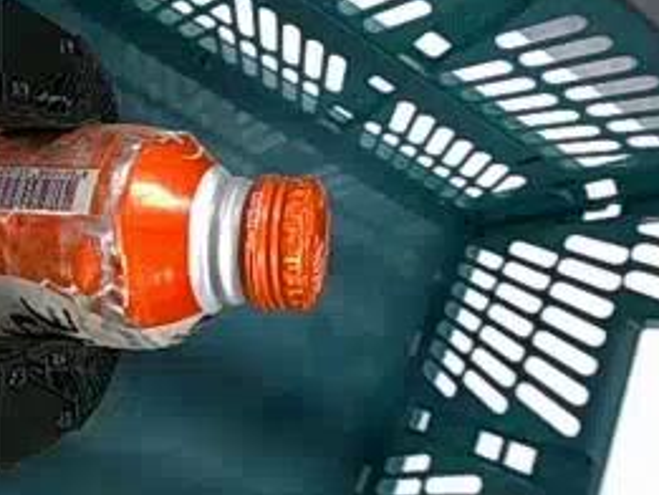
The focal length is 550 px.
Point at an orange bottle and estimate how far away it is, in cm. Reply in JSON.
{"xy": [84, 233], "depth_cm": 13.5}
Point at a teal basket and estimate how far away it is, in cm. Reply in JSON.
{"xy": [579, 231], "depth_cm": 28.5}
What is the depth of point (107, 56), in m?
0.313
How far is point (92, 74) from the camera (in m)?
0.158
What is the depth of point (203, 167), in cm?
14.7
